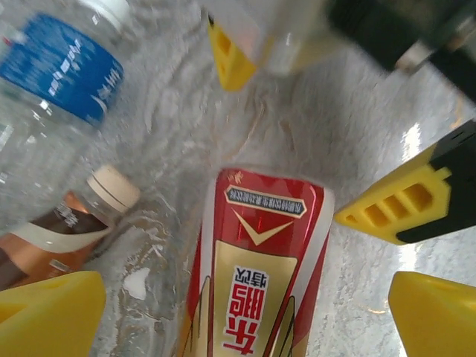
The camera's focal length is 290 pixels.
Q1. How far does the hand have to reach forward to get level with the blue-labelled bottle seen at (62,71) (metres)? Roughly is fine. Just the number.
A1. 0.11

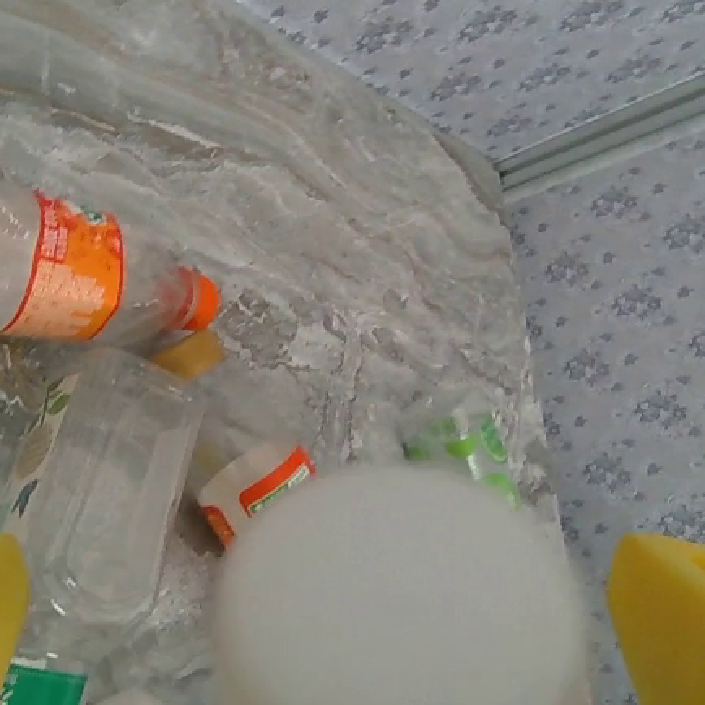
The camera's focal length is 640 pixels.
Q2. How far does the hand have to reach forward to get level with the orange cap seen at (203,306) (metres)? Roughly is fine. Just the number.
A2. 0.23

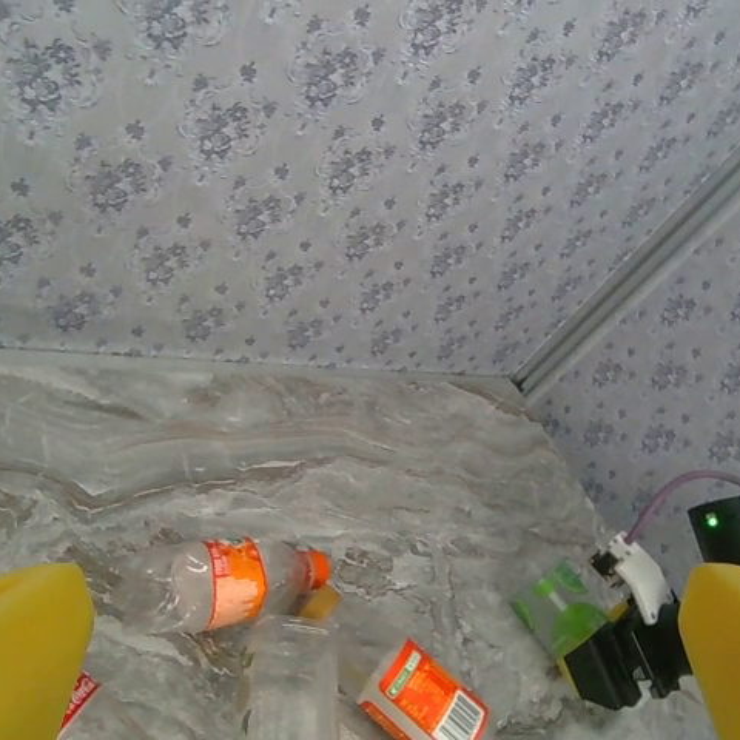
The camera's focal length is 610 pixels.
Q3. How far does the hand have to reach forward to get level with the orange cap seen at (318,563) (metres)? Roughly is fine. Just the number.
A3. 0.29

